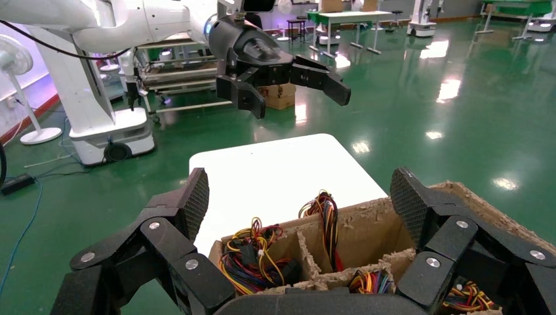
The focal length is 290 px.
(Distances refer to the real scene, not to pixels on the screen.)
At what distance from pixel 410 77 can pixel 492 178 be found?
6.300 ft

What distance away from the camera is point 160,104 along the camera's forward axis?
2.931 m

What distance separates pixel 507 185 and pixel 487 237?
2111 millimetres

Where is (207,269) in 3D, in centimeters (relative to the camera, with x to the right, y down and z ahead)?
(-2.0, 3.0, 8.0)

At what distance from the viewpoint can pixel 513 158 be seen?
1959mm

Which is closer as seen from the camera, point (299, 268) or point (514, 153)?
point (299, 268)

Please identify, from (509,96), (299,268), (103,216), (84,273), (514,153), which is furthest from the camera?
(509,96)

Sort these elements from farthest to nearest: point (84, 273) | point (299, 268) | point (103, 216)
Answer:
point (103, 216) → point (299, 268) → point (84, 273)

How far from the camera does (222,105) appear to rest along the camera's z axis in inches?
115.24

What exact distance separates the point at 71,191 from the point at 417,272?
2.183 metres

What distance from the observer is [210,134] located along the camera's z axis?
2.410 m

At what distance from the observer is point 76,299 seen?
0.234 feet

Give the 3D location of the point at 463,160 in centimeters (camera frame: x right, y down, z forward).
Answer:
(126.7, -0.1, 196.3)

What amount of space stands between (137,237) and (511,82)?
4.106 metres

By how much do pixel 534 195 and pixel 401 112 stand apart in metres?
1.208

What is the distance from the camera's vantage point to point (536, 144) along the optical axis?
2089mm

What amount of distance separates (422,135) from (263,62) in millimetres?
2215

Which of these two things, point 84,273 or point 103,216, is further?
point 103,216

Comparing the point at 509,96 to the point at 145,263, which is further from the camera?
the point at 509,96

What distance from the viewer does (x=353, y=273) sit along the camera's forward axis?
1.154 ft

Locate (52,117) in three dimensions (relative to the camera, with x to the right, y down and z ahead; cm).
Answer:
(-218.0, -40.9, 270.9)

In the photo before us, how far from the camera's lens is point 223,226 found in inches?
29.84

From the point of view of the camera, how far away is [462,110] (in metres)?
2.602
